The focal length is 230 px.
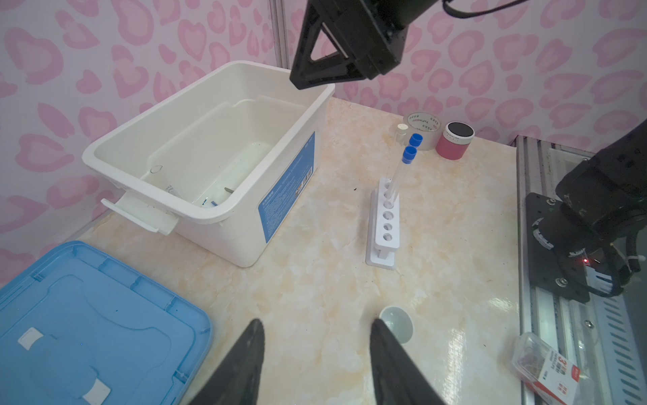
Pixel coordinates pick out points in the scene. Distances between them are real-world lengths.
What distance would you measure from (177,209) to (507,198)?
1.901ft

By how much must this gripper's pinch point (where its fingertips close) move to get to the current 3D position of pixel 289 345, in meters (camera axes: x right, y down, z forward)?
(-0.034, 0.132, 0.214)

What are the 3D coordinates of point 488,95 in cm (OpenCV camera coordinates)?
(44.2, -25.3, 57.2)

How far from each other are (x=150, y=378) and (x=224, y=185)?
31.4 centimetres

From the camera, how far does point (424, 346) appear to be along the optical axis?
0.31 meters

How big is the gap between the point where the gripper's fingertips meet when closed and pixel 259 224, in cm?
24.4

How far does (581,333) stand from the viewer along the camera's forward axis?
30.8 cm

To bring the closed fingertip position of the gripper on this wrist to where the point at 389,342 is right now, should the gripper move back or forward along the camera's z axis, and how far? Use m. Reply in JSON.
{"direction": "back", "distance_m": 0.017}

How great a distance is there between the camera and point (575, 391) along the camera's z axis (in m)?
0.25

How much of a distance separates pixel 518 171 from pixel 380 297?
1.444ft

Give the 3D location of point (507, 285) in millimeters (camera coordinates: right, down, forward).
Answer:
(303, 122, 354)

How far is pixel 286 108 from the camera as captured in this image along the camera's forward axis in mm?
474

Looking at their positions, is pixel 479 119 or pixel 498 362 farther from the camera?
pixel 479 119

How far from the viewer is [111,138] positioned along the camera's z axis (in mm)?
306

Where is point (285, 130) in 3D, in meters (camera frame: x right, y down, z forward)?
(-0.066, -0.151, 0.513)

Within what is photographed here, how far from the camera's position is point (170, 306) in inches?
13.17

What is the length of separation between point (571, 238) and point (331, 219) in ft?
1.23

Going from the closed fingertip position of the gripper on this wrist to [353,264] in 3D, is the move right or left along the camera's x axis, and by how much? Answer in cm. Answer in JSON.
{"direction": "right", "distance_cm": 6.5}

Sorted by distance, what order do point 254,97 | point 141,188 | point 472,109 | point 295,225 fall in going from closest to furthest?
point 141,188
point 295,225
point 254,97
point 472,109

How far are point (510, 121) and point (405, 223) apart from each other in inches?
17.20

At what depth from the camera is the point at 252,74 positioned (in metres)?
0.46

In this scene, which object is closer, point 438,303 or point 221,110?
point 438,303

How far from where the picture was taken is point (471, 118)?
62.3cm

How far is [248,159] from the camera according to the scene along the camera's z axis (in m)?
0.54

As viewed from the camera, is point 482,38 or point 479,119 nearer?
point 482,38

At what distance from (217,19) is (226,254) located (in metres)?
0.54

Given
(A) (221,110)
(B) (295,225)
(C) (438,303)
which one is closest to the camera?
(C) (438,303)
